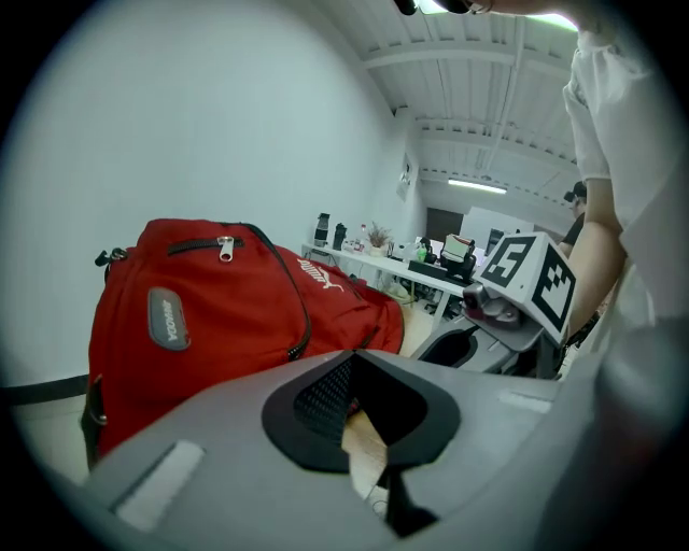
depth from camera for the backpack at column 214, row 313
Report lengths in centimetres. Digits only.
9.8
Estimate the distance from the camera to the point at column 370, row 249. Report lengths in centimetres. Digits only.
133.8
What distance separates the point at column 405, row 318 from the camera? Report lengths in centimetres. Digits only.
39.4
